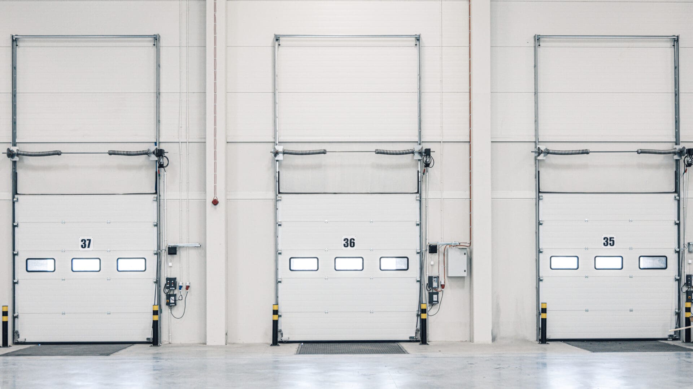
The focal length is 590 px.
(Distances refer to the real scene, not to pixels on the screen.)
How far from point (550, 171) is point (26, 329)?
1152 cm

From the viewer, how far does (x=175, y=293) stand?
39.9 feet

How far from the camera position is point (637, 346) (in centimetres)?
1167

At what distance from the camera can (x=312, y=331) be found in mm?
12281

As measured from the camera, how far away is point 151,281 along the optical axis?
12.2 metres

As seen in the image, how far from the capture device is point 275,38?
12.3 meters

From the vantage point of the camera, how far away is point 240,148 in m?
12.3

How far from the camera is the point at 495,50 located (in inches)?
493

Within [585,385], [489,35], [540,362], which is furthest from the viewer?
[489,35]

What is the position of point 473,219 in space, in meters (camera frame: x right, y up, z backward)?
(2.62, -0.52, -12.12)

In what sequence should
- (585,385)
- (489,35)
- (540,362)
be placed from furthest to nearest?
(489,35), (540,362), (585,385)

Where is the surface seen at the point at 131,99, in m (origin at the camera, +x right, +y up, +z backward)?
(-4.53, 2.00, -12.35)

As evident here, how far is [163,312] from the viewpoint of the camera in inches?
480

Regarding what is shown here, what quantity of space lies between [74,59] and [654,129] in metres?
12.4

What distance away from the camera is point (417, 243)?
40.7 feet

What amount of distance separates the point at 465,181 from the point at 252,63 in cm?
516

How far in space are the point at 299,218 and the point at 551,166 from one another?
548 centimetres

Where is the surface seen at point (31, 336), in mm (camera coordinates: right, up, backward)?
(-6549, -2950, -12188)

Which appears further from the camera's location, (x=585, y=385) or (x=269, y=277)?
(x=269, y=277)

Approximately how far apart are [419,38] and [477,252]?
4674 mm

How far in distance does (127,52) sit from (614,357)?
11.2 m

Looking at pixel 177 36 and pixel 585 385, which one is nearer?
pixel 585 385

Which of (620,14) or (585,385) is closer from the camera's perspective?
(585,385)
